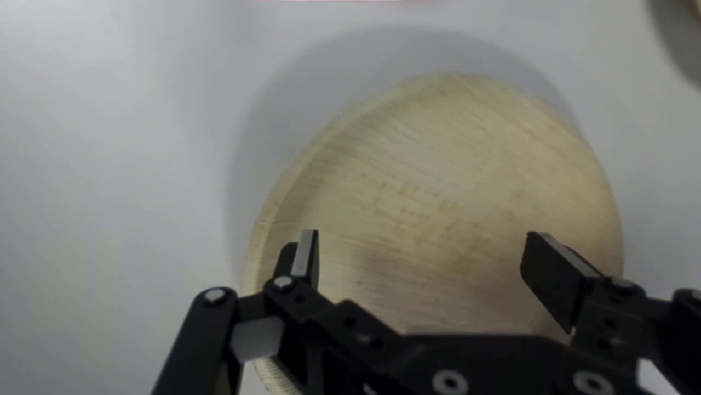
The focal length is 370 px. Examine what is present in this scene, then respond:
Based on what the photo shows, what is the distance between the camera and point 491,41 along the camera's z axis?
229mm

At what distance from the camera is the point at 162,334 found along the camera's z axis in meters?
0.23

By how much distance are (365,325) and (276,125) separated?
0.492ft

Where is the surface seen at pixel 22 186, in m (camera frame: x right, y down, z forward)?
(-0.166, -0.005, 0.194)

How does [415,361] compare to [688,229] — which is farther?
[688,229]

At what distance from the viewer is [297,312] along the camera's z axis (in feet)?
0.33

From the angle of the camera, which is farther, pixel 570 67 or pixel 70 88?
pixel 570 67

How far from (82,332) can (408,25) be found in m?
0.26

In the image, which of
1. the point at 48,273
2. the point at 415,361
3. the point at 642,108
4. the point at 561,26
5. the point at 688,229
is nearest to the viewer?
the point at 415,361

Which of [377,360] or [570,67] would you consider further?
[570,67]

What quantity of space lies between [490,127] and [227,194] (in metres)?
0.17

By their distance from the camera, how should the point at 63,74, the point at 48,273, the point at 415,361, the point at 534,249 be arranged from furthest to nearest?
the point at 48,273 > the point at 63,74 > the point at 534,249 > the point at 415,361

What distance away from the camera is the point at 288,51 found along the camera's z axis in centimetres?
20.5

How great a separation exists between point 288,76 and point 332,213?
83 mm

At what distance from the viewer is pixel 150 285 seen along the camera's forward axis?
0.22 metres

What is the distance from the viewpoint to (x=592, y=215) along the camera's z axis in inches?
10.29

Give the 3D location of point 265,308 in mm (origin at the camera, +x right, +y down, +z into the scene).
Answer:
(-24, 33, 111)

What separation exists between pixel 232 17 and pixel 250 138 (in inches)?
2.48

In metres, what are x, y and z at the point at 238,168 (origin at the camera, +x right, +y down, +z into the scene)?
(-0.061, -0.016, 0.215)

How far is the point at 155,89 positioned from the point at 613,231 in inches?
12.22

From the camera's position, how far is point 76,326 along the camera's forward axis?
217 mm

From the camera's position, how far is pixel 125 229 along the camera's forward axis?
209 mm

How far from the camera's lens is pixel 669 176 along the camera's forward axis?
0.931 feet
